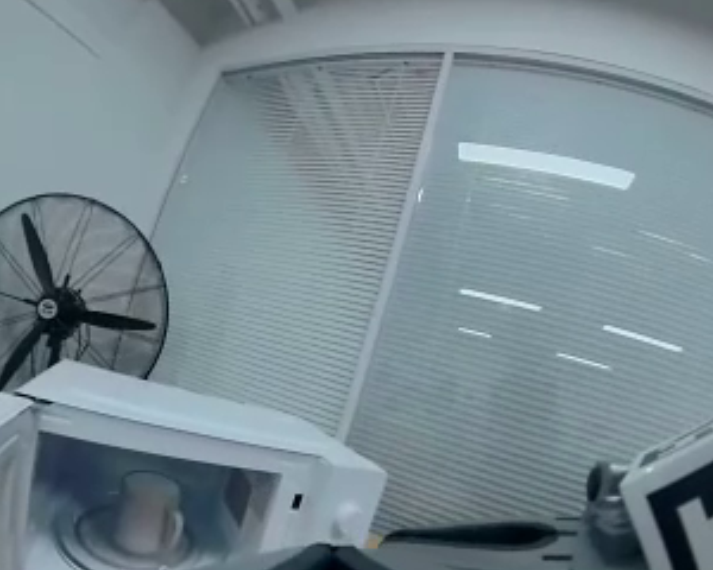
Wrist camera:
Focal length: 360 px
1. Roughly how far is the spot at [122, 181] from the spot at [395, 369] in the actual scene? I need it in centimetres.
139.1 centimetres.
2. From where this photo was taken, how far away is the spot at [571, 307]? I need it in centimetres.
91.9 centimetres.
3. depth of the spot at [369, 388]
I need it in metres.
0.990 metres.
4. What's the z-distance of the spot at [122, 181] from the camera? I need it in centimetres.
141.0 centimetres.
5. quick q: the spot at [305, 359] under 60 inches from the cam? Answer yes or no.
Yes.
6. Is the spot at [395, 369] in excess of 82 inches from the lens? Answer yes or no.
No.
